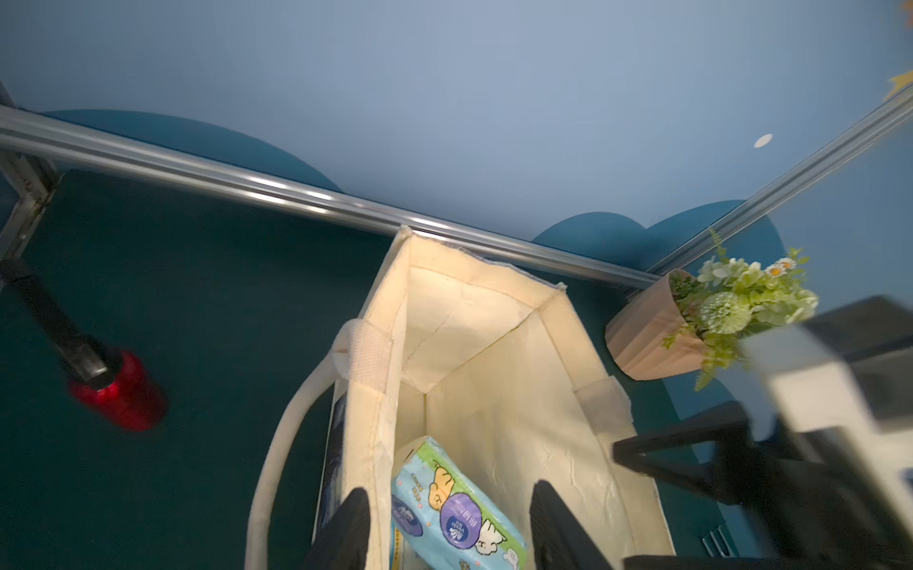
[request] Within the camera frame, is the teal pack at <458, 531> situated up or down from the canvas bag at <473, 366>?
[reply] down
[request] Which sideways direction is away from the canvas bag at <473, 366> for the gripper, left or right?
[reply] left
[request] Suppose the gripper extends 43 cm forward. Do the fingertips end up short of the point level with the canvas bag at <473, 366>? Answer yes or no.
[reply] no
